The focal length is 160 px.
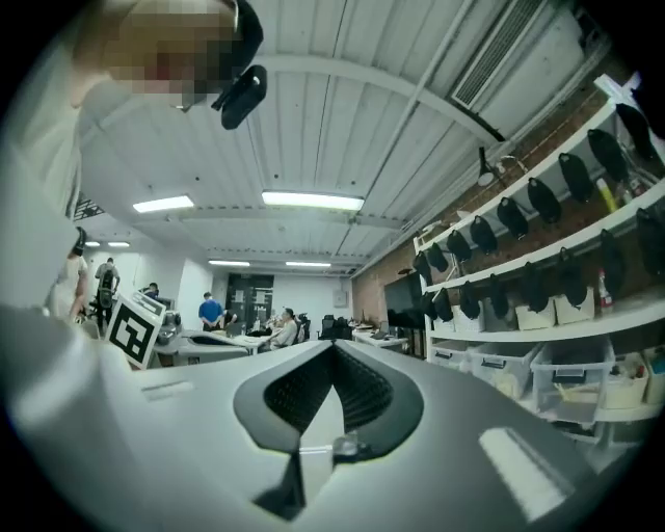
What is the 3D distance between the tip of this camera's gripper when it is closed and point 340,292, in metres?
5.418

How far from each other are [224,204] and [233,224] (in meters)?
0.693

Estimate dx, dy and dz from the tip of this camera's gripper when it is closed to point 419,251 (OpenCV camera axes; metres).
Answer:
(0.859, -0.176, 1.362)

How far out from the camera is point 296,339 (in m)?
2.713

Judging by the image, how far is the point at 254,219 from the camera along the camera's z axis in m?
2.318

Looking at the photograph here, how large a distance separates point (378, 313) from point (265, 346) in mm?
2588

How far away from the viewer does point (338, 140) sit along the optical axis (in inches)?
53.00

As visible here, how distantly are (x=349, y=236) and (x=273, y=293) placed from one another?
10.917 ft

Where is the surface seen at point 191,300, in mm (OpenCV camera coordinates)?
(-3757, 965, 3235)

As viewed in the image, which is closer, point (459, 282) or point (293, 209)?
point (459, 282)

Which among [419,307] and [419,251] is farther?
[419,307]

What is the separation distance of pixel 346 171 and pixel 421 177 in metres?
0.982

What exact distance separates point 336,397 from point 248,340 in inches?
64.19

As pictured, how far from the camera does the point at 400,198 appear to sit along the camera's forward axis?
2192 mm

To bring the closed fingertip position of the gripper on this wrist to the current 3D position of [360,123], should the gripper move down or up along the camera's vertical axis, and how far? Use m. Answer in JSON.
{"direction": "up", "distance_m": 1.359}

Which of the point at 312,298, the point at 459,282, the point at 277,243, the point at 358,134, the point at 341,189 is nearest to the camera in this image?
the point at 459,282

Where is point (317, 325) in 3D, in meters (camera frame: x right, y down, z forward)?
(-0.569, 2.044, 4.992)

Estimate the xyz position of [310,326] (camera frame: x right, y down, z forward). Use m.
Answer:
(-0.807, 2.070, 4.950)

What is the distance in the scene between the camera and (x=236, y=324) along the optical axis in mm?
2455

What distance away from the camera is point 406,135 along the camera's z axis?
1234 millimetres

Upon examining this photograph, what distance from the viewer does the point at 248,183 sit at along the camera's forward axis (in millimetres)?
1831

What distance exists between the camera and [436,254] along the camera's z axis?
1203 millimetres

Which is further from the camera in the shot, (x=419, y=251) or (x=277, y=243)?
(x=277, y=243)

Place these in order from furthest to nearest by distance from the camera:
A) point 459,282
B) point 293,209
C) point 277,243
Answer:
point 277,243
point 293,209
point 459,282

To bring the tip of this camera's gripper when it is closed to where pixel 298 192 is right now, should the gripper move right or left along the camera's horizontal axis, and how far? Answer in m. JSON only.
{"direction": "left", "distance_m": 0.382}

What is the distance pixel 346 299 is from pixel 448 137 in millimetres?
4973

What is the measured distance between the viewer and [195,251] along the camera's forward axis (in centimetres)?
345.1
